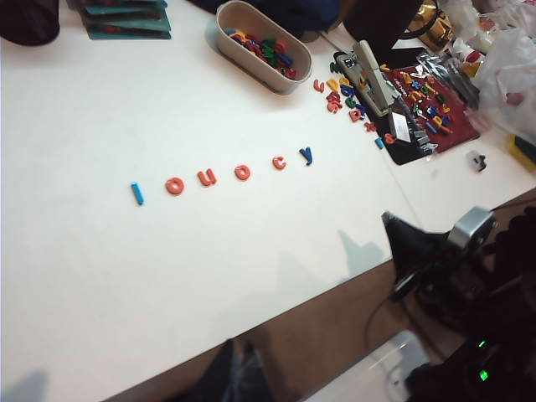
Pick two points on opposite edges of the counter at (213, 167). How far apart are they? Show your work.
Real size ≈ 47.2 cm
Opposite edges: (151, 41), (285, 310)
Size in the image = √((285 - 151)² + (310 - 41)²) = 301 px
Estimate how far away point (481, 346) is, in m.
0.466
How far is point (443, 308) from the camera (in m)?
0.489
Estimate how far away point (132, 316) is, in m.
0.440
